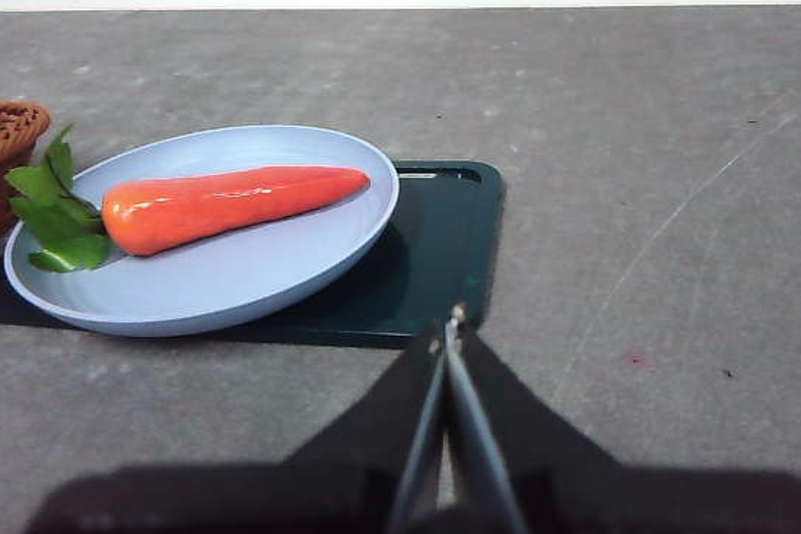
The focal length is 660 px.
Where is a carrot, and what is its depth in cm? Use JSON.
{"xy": [151, 216], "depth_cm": 33.6}
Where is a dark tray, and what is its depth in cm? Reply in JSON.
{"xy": [429, 263], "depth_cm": 34.7}
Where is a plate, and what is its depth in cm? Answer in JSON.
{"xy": [225, 279], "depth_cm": 33.6}
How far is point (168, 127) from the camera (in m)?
0.52
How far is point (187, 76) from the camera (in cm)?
61.2
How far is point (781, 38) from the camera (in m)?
0.60
